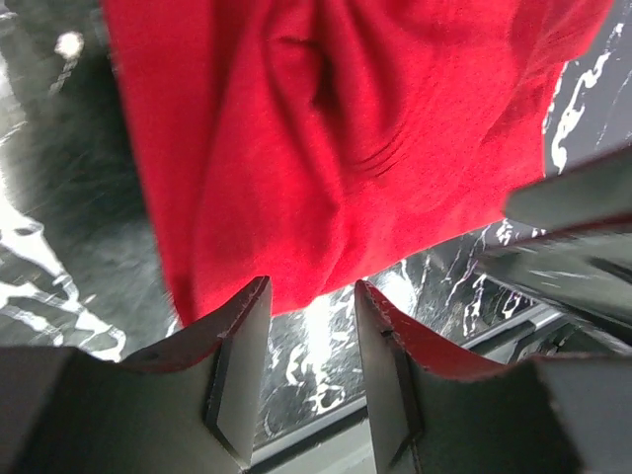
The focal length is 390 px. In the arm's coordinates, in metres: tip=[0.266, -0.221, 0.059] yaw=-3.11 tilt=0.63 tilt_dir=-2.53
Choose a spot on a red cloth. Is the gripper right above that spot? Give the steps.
Red cloth: pixel (319, 140)
Where the gripper would land: (288, 264)
Error right in the picture: about 0.012 m
Error up in the picture: about 0.053 m
Picture right, in the arm's axes = (cos(yaw), sin(yaw)) = (cos(-3.11), sin(-3.11)) = (-1.000, -0.032)
Picture up, in the arm's axes = (-sin(yaw), cos(yaw)) = (0.032, -1.000)
Move = error right * picture right + error up * picture up = 0.012 * (-1.000, -0.032) + 0.053 * (0.032, -1.000) = (-0.010, -0.053) m
New position = tip + move = (0.266, -0.221) + (-0.010, -0.053) = (0.256, -0.274) m
Distance to move = sqrt((-0.010)^2 + (-0.053)^2) = 0.054 m
Lined up (within 0.02 m)? 0.054 >= 0.02, so no
